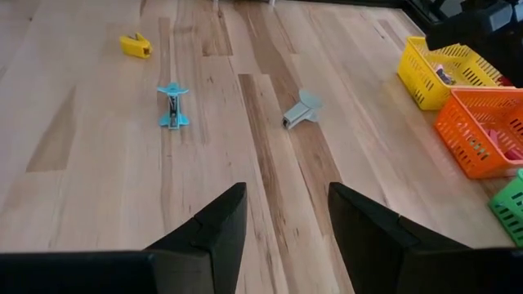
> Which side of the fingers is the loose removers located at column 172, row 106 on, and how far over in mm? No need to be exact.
left by 111 mm
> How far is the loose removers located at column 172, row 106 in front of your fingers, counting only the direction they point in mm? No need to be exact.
180 mm
